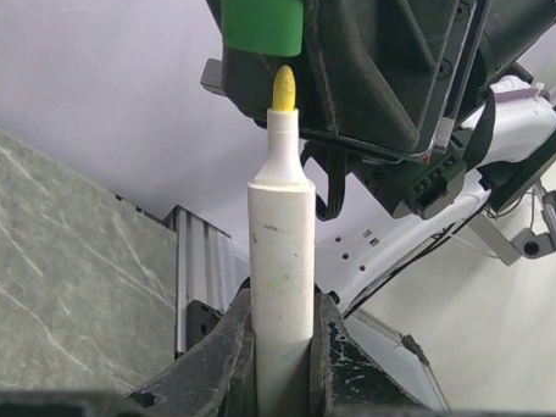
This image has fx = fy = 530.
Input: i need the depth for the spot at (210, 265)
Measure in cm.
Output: About 68.7 centimetres.
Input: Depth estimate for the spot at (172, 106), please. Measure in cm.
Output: About 67.4 centimetres.
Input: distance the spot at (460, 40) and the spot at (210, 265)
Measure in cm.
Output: About 56.9 centimetres.
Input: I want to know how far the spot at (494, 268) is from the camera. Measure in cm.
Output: About 117.1 centimetres.
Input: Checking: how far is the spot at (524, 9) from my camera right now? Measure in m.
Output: About 0.224 metres.
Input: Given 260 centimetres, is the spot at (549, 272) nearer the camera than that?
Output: Yes.
